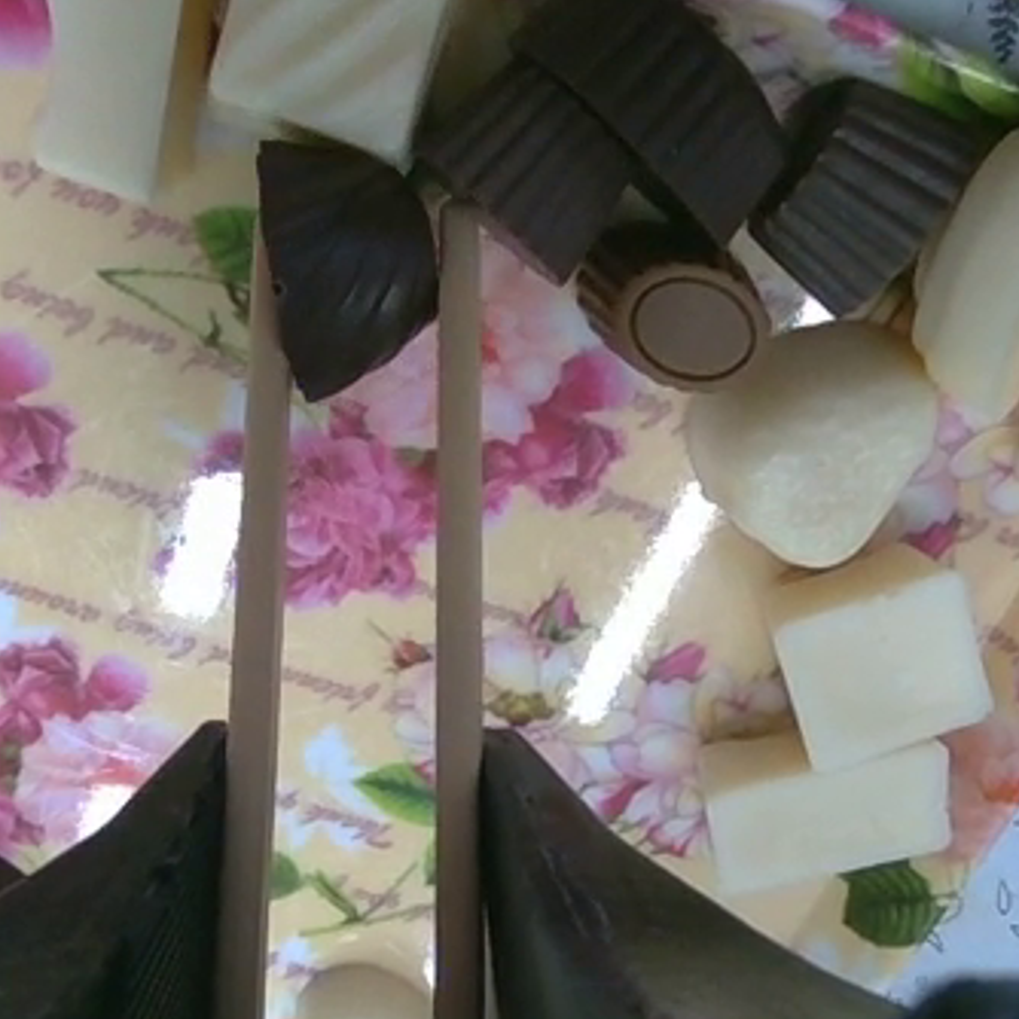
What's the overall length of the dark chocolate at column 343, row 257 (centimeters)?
2.7 cm
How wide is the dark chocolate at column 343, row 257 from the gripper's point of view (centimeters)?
1.9 cm
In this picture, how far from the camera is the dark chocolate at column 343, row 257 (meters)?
0.148 m
